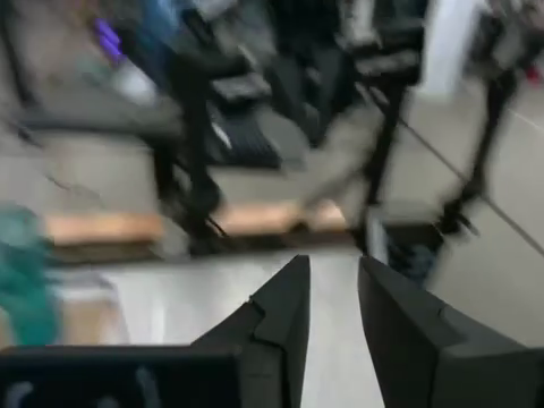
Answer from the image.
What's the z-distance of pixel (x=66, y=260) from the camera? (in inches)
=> 28.8
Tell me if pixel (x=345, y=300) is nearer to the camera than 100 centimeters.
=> yep
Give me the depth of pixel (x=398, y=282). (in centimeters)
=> 8.4
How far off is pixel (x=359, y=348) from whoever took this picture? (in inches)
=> 24.9
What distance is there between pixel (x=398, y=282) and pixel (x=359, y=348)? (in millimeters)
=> 610
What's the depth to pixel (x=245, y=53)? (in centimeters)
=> 30.3
